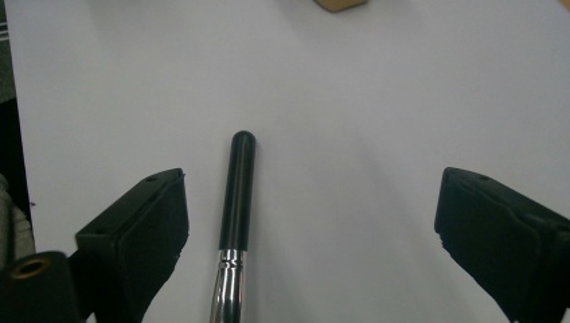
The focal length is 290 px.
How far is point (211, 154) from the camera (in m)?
0.197
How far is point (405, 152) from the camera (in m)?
0.211
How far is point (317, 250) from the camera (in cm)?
17.9
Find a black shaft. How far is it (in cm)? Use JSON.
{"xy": [242, 156], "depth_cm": 18.4}
